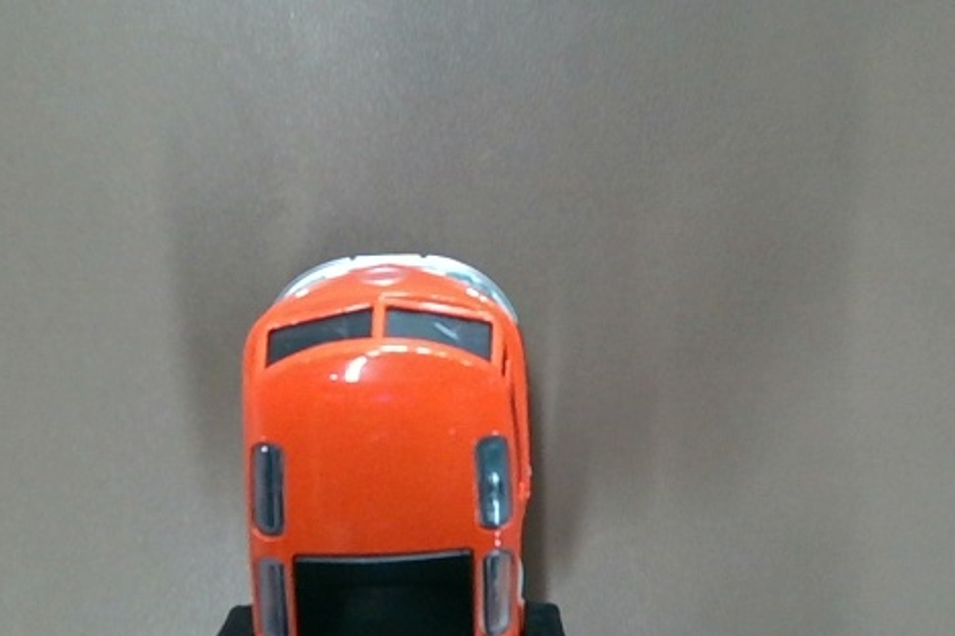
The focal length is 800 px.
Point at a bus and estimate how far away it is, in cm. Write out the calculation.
Pixel: (387, 434)
Endpoints: (250, 541), (520, 541)
Apparent size = 520 - 250 = 270 px
Physical size ≈ 4.2 cm
Distance from the camera = focal length × physical size / apparent size = 800 × 4.2 / 270 = 12.4 cm
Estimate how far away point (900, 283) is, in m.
0.165
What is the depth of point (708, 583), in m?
0.173
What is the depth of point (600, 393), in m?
0.168
